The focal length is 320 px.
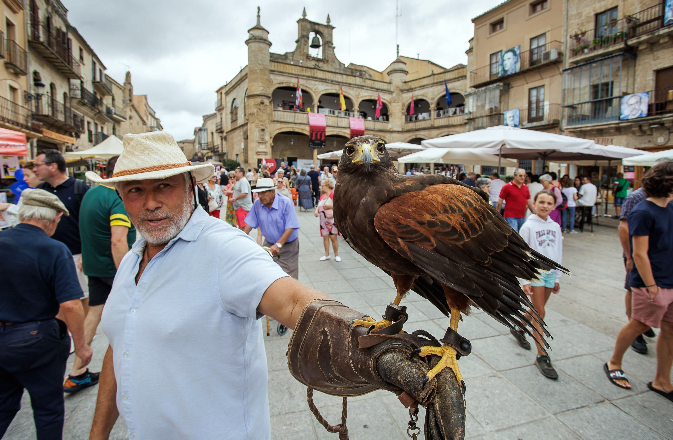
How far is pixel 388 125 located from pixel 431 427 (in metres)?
34.9

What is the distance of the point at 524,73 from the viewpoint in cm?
2277

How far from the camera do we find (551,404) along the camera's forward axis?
2.83 m

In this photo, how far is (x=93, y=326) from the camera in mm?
3393

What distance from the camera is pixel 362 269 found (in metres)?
6.70

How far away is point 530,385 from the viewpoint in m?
3.09

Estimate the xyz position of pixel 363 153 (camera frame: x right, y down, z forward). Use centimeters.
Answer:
(13, -33, 157)

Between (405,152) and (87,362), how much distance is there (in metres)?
13.1

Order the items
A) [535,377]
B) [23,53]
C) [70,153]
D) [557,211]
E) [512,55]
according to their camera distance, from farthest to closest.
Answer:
[512,55]
[23,53]
[70,153]
[557,211]
[535,377]

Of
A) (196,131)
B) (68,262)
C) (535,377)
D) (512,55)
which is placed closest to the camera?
(68,262)

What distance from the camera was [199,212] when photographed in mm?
1606

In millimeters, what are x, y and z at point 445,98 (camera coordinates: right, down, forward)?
(10707, -11955, 31359)

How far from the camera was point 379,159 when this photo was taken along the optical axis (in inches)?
63.8

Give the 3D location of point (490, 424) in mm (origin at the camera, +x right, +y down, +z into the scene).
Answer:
(1260, 1670, 2611)

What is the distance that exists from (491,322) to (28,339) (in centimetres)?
471

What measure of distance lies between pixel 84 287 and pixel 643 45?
24846 mm

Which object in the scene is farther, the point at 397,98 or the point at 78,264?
the point at 397,98

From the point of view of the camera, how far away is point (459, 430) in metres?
1.04

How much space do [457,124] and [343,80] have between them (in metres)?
11.9

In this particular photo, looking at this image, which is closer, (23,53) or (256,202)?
(256,202)

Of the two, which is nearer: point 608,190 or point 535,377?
point 535,377

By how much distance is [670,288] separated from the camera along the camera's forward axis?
119 inches

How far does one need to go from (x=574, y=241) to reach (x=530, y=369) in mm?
8059
